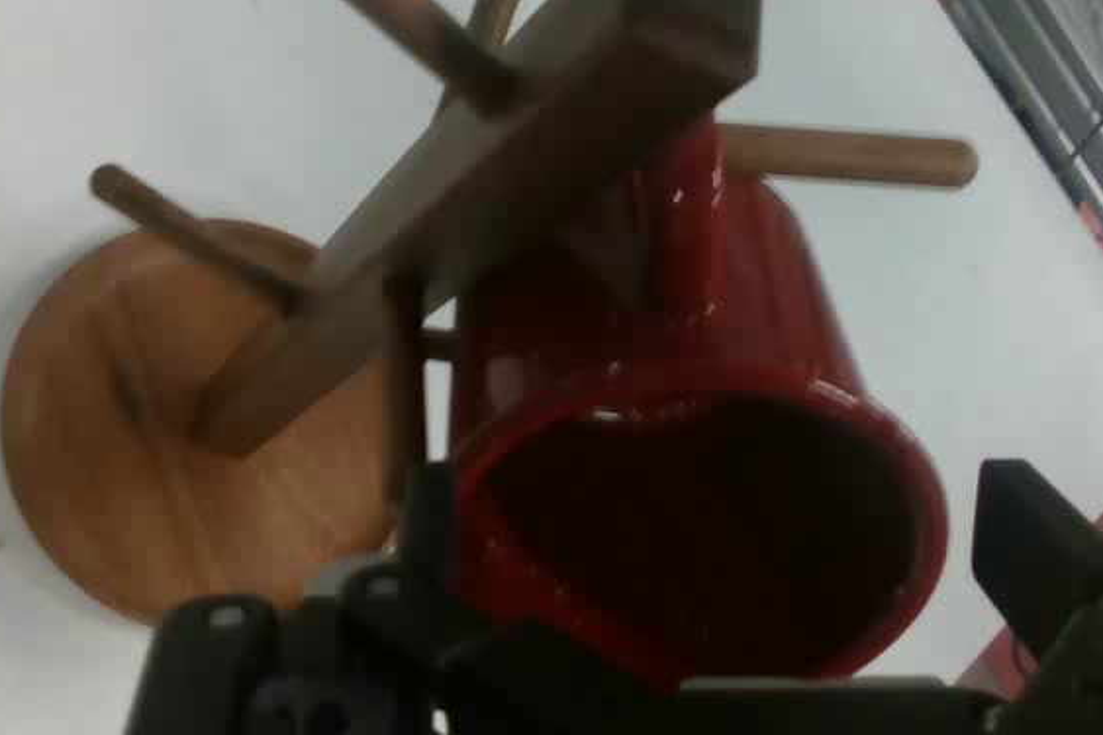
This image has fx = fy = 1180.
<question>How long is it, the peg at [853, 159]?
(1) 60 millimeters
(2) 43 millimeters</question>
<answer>(2) 43 millimeters</answer>
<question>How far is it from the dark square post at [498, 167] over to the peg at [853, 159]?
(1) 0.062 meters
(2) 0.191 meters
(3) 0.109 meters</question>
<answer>(1) 0.062 meters</answer>
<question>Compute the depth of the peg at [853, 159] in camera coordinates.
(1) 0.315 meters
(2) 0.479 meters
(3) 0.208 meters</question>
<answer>(3) 0.208 meters</answer>
